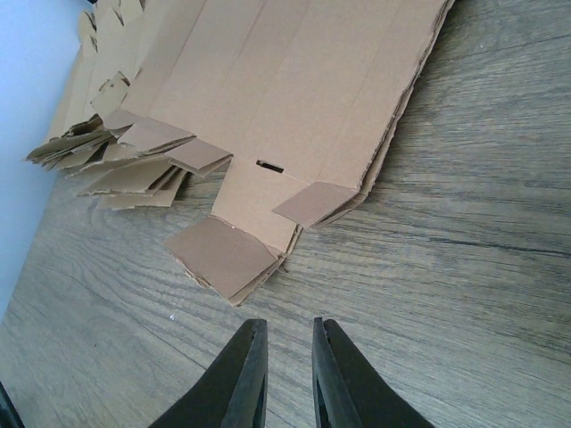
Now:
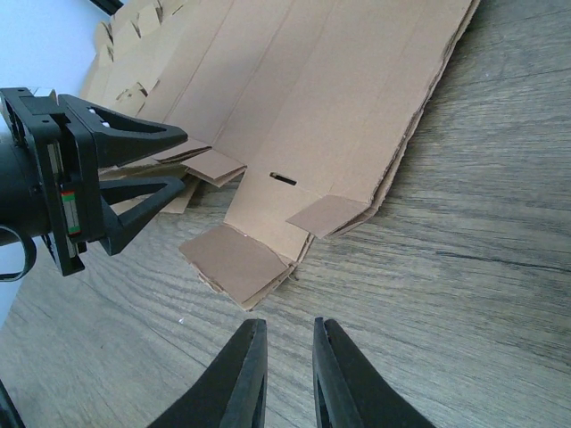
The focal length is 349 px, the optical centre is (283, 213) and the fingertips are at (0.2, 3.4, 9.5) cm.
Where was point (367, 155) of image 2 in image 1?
[355, 137]
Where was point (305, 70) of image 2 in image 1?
[290, 51]
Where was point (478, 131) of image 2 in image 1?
[473, 107]
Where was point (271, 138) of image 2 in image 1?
[257, 124]
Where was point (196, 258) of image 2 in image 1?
[182, 253]
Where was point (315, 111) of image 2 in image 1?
[301, 93]
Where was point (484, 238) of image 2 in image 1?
[481, 222]
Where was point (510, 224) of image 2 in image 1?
[508, 206]
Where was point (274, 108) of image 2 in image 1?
[259, 92]
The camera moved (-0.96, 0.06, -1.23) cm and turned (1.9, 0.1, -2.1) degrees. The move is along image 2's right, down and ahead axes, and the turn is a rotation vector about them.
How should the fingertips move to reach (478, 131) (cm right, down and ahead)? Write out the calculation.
In image 1: (473, 107)
Lens distortion: small
Without the rotation = (473, 107) rotated by (-1.9, -0.1, 2.1) degrees = (474, 127)
Disparity in x = 474 - 478 = -4 px, too small to triangulate
Depth by eye ≈ 20.8 cm
Right of the camera = (x - centre x) · depth / focal length = (478 - 283) · 20.8 / 349 = 11.6 cm
Down from the camera = (y - centre y) · depth / focal length = (131 - 213) · 20.8 / 349 = -4.9 cm
From the fingertips = (right, down, depth) - fingertips = (11.6, -4.9, 20.8) - (0.2, 3.4, 9.5) = (11.4, -8.3, 11.3) cm
Would closing now pinch that exact spot? no
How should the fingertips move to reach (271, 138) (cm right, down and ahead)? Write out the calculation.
In image 1: (257, 124)
Lens distortion: small, but the shift is too small to rely on once the turn is undone
Depth by eye ≈ 30.4 cm
Right of the camera = (x - centre x) · depth / focal length = (271 - 283) · 30.4 / 349 = -1.0 cm
Down from the camera = (y - centre y) · depth / focal length = (138 - 213) · 30.4 / 349 = -6.5 cm
From the fingertips = (right, down, depth) - fingertips = (-1.0, -6.5, 30.4) - (0.2, 3.4, 9.5) = (-1.2, -9.9, 20.9) cm
Would closing now pinch that exact spot? no
